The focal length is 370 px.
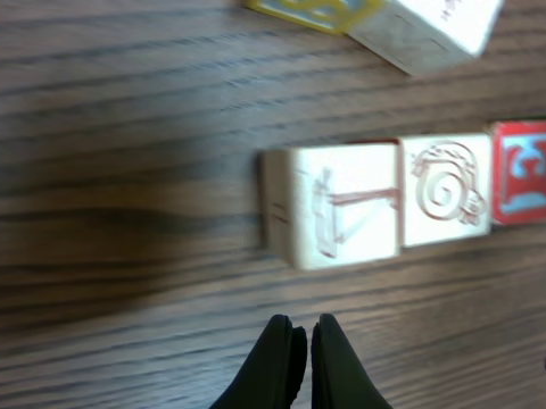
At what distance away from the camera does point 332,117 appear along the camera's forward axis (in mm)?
119

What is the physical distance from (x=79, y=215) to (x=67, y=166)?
13 millimetres

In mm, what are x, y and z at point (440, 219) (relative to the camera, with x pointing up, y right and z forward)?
(-4, 47, 100)

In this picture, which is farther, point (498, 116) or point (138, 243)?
point (498, 116)

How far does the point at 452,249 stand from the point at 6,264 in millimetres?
145

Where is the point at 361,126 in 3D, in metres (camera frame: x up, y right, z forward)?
(0.026, 0.030, 0.123)

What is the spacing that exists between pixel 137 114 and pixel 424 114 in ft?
0.312

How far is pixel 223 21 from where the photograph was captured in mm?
106

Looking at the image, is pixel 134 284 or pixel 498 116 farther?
pixel 498 116

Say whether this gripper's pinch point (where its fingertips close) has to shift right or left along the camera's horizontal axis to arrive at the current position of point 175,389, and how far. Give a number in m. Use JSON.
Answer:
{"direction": "left", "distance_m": 0.035}

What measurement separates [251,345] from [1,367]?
0.225 feet

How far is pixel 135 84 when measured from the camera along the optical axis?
0.103 m

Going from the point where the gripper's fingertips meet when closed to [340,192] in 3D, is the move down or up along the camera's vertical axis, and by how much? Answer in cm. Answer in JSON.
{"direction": "up", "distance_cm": 3.7}

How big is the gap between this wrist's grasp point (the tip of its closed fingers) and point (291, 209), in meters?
0.033

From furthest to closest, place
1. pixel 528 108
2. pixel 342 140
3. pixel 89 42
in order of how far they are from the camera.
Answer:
pixel 528 108 → pixel 342 140 → pixel 89 42

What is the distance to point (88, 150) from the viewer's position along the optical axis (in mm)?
101

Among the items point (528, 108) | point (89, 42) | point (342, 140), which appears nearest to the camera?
point (89, 42)

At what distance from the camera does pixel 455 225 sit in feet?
0.332

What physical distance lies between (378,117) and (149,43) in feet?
0.243

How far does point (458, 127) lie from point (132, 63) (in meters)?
0.112

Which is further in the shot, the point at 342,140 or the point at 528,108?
the point at 528,108

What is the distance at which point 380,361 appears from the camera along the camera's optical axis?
0.137 m

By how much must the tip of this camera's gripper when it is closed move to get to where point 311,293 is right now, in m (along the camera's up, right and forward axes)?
(0.004, 0.008, 0.030)

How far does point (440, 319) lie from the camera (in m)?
0.143

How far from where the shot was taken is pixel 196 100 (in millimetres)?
107

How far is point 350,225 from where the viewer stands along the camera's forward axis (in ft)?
0.302

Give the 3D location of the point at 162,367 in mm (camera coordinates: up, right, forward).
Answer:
(-50, -34, 115)
